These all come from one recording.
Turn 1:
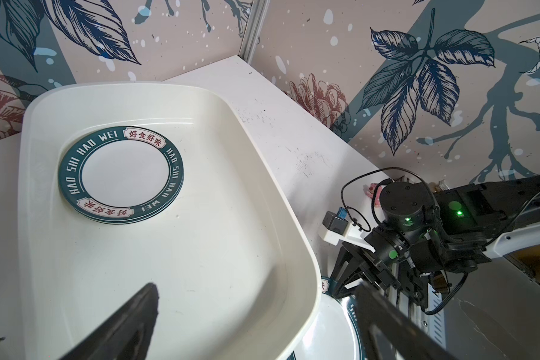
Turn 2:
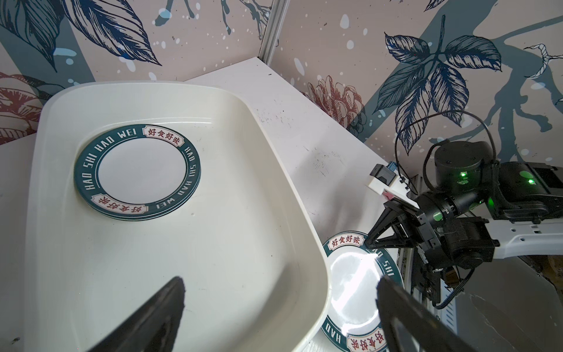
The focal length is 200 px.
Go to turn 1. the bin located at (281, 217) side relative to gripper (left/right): right
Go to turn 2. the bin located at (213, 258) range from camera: 33.3cm
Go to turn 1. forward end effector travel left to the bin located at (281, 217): 23.0cm
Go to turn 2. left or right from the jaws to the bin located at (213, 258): left
